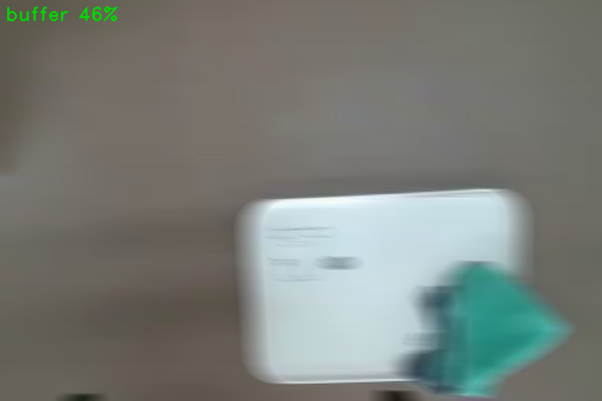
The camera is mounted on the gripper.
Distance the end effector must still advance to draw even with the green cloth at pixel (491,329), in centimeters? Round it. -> 35 centimeters
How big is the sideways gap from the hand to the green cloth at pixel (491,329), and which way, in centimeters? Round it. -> 24 centimeters to the right
